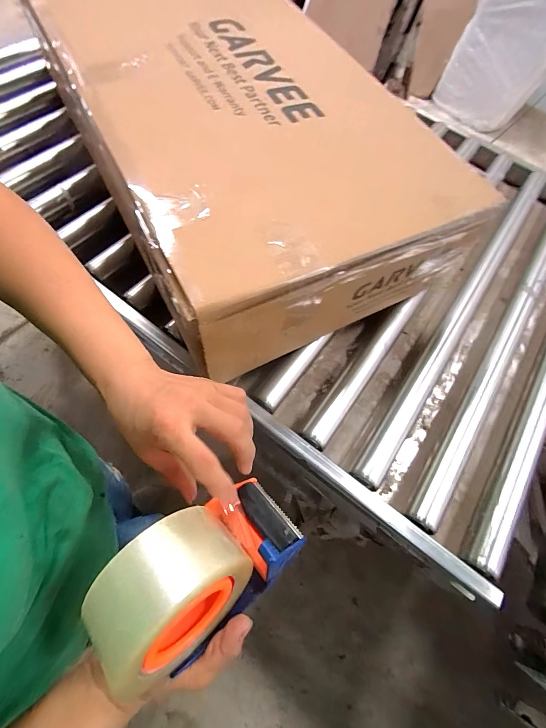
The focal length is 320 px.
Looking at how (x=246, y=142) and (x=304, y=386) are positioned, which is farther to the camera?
(x=304, y=386)

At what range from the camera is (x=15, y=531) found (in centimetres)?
20.3

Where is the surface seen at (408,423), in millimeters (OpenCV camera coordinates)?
(235, 104, 560)

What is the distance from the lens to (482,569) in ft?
1.44

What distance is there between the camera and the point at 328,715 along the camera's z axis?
3.206 ft

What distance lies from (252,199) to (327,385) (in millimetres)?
337

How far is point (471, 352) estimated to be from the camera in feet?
2.08

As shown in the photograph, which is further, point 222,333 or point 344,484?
point 344,484

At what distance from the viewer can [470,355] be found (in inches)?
24.95

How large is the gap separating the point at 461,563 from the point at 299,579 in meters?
0.82

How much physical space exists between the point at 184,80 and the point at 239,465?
0.55m

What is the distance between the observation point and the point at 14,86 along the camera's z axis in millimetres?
785

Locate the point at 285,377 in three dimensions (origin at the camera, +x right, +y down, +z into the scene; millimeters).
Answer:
(19, 21, 517)

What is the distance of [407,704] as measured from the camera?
101.8cm

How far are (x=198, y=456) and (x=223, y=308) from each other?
14.8 cm

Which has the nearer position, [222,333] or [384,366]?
[222,333]

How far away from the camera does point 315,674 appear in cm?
101.5

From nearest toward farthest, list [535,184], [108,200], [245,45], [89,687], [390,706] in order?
[89,687] → [245,45] → [108,200] → [535,184] → [390,706]

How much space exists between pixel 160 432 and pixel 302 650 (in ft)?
3.92

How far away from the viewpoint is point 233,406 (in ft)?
0.85

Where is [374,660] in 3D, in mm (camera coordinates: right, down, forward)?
(328, 958, 1045)

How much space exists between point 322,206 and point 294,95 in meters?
0.16

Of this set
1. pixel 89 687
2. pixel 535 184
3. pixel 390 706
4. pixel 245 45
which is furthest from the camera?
pixel 390 706
